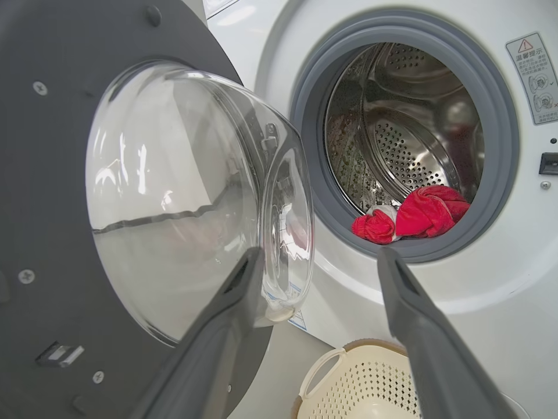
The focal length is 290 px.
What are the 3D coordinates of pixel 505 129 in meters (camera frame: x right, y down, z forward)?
(0.222, -0.080, 0.260)

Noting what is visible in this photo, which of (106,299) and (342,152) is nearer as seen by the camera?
(106,299)

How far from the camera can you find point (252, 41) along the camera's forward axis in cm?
45.1

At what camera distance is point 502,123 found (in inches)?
10.30

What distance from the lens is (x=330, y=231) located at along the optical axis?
509 millimetres

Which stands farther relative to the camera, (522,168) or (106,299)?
(522,168)

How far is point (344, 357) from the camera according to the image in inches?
18.83

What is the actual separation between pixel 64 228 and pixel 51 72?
9.2 centimetres

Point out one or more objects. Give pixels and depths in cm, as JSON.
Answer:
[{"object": "drum", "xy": [405, 134], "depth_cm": 70.6}, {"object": "gasket", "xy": [497, 192], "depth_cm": 28.3}]

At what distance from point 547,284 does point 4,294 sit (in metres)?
0.434

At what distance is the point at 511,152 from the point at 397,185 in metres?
0.504

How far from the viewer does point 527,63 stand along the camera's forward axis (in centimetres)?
23.3

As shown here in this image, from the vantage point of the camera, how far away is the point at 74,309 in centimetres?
17.0

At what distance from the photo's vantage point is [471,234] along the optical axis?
0.320 metres

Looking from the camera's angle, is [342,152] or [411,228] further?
[342,152]

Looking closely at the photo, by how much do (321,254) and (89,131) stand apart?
0.422 metres

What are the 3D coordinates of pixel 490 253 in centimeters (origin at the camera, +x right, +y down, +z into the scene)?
(25.5, 5.2, 31.5)

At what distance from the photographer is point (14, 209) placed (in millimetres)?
153
